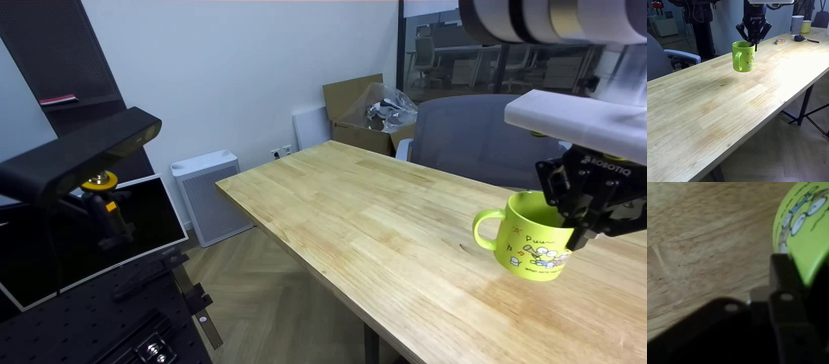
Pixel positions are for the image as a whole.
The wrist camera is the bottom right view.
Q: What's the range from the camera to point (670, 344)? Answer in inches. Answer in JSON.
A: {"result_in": 4.1}
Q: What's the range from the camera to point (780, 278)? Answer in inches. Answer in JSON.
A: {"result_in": 5.8}
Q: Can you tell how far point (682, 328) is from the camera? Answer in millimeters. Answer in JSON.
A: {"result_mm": 112}
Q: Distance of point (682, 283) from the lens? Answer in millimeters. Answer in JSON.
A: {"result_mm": 297}
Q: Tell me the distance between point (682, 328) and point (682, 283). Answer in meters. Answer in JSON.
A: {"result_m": 0.187}
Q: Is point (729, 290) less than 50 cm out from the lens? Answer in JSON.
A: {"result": true}
